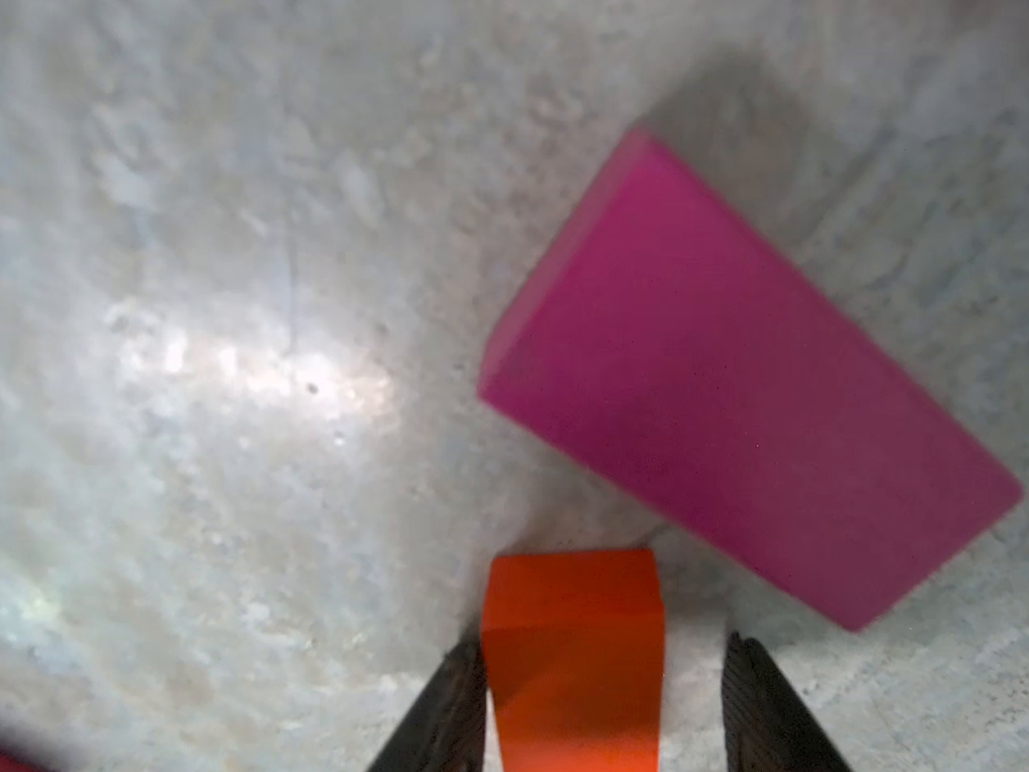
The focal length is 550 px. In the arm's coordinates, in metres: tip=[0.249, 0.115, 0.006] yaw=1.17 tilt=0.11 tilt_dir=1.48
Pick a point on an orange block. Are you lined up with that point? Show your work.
Orange block: pixel (574, 702)
Spot straight below the gripper: (597, 712)
Error right in the image ≈ -0.004 m
Error up in the image ≈ 0.012 m
Image right, in the arm's axes = (cos(yaw), sin(yaw)) = (cos(1.17), sin(1.17)) = (0.390, 0.921)
Image up, in the arm's axes = (-sin(yaw), cos(yaw)) = (-0.921, 0.390)
Move = error right × image right + error up × image up = -0.004 × (0.390, 0.921) + 0.012 × (-0.921, 0.390) = (-0.013, 0.001) m
New position = tip + move = (0.249, 0.115) + (-0.013, 0.001) = (0.236, 0.116) m
Distance to move = √((-0.013)² + 0.001²) = 0.013 m
Lined up (within 0.02 m)? 0.013 < 0.02, so yes
